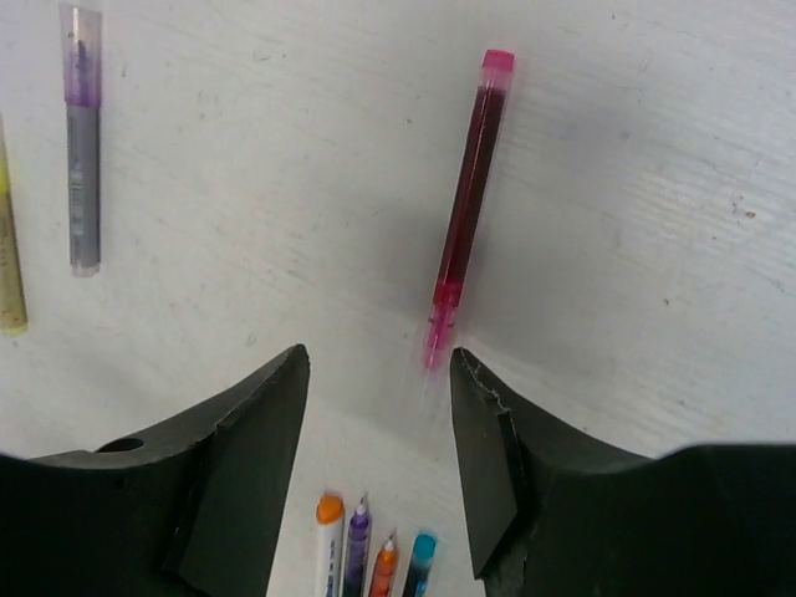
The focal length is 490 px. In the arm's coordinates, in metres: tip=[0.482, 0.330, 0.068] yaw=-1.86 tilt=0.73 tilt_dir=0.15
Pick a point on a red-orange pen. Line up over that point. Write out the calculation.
Red-orange pen: pixel (499, 62)
Where the gripper would land: (423, 322)
Error right in the image ≈ 0.025 m
Error up in the image ≈ 0.090 m
Image right, in the arm's axes = (cos(yaw), sin(yaw)) = (cos(-1.86), sin(-1.86)) = (-0.285, -0.958)
Image up, in the arm's axes = (-sin(yaw), cos(yaw)) = (0.958, -0.285)
Move = error right × image right + error up × image up = 0.025 × (-0.285, -0.958) + 0.090 × (0.958, -0.285) = (0.079, -0.050) m
Goal = tip + move = (0.482, 0.330) + (0.079, -0.050) = (0.561, 0.280) m
Distance to move = √(0.079² + (-0.050)²) = 0.093 m
Lined up before the move (within 0.02 m)? 0.093 ≥ 0.02, so no
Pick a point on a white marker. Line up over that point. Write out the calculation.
White marker: pixel (330, 515)
Where the gripper would land: (423, 322)
Error right in the image ≈ -0.042 m
Error up in the image ≈ -0.097 m
Image right, in the arm's axes = (cos(yaw), sin(yaw)) = (cos(-1.86), sin(-1.86)) = (-0.285, -0.958)
Image up, in the arm's axes = (-sin(yaw), cos(yaw)) = (0.958, -0.285)
Move = error right × image right + error up × image up = -0.042 × (-0.285, -0.958) + (-0.097) × (0.958, -0.285) = (-0.081, 0.068) m
Goal = tip + move = (0.482, 0.330) + (-0.081, 0.068) = (0.401, 0.398) m
Distance to move = √((-0.081)² + 0.068²) = 0.106 m
Lined up before the move (within 0.02 m)? 0.106 ≥ 0.02, so no
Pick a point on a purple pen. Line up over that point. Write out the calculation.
Purple pen: pixel (357, 550)
Where the gripper would land: (423, 322)
Error right in the image ≈ -0.030 m
Error up in the image ≈ -0.114 m
Image right, in the arm's axes = (cos(yaw), sin(yaw)) = (cos(-1.86), sin(-1.86)) = (-0.285, -0.958)
Image up, in the arm's axes = (-sin(yaw), cos(yaw)) = (0.958, -0.285)
Move = error right × image right + error up × image up = -0.030 × (-0.285, -0.958) + (-0.114) × (0.958, -0.285) = (-0.101, 0.061) m
Goal = tip + move = (0.482, 0.330) + (-0.101, 0.061) = (0.381, 0.391) m
Distance to move = √((-0.101)² + 0.061²) = 0.118 m
Lined up before the move (within 0.02 m)? 0.118 ≥ 0.02, so no
